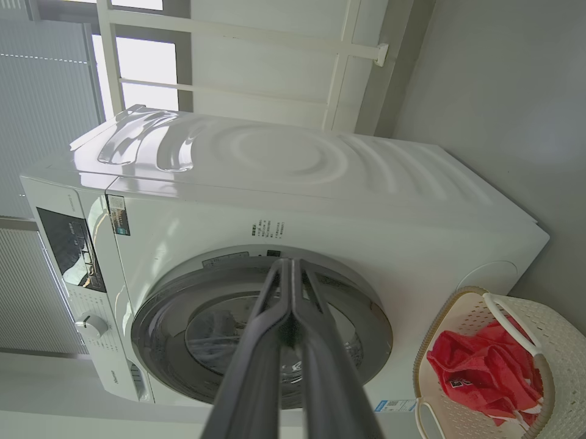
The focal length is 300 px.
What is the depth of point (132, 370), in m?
0.662
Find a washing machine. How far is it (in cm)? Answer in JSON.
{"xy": [182, 197], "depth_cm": 44.9}
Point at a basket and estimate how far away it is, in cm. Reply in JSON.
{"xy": [578, 377], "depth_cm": 35.7}
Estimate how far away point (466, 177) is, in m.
0.658
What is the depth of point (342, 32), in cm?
114.2
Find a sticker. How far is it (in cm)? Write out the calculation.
Location: (118, 214)
Edges: (114, 195), (121, 234)
Size in pixels = √((121 − 114)² + (234 − 195)²) = 40 px
Actual size ≈ 6.3 cm
Distance = focal length × actual size ÷ size in pixels = 300 × 6.3 ÷ 40 = 47.2 cm
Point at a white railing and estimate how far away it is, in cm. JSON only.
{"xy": [112, 17], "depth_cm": 105.1}
